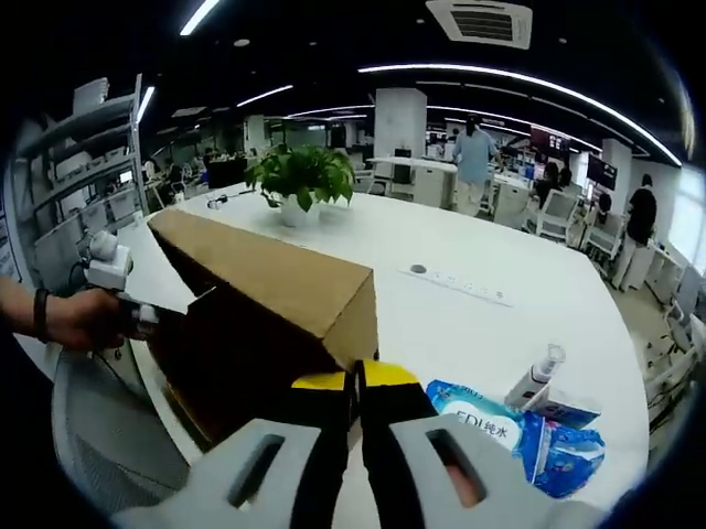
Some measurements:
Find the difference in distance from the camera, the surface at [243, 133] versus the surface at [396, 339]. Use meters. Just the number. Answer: 4.64
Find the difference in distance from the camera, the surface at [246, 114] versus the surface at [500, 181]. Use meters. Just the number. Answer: 2.41
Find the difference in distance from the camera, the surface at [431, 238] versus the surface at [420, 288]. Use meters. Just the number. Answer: 0.23
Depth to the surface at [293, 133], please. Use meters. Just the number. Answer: 5.27
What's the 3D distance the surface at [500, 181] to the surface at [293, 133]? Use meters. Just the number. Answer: 5.03
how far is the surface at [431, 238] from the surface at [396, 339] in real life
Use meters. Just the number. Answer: 0.45
